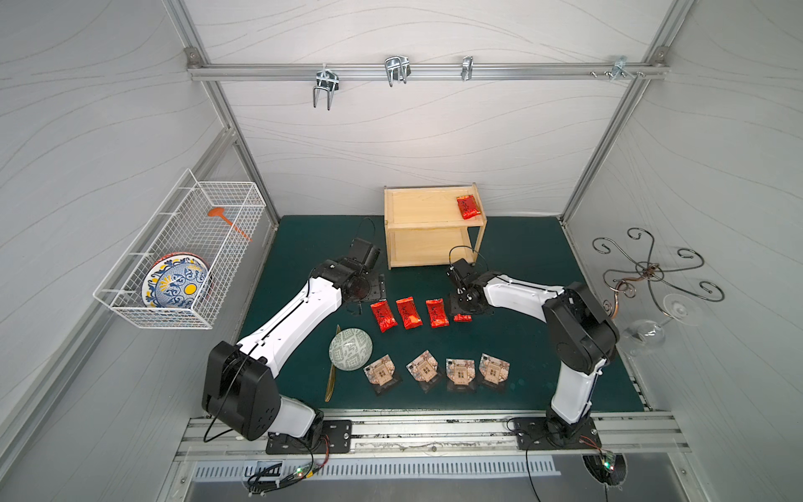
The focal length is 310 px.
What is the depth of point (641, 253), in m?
0.72
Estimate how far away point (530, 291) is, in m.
0.59
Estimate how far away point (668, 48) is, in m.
0.78
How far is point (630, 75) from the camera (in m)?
0.74
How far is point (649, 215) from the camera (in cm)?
84.7
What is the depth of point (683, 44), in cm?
76.2
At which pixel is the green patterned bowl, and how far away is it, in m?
(350, 349), 0.883 m
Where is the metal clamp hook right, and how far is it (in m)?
(620, 69), 0.780 m
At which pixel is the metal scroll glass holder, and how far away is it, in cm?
(639, 247), 72.9 cm
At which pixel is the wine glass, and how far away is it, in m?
(640, 336), 0.721 m
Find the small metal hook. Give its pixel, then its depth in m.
(467, 72), 0.796 m
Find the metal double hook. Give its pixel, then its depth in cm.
(326, 79), 79.6 cm
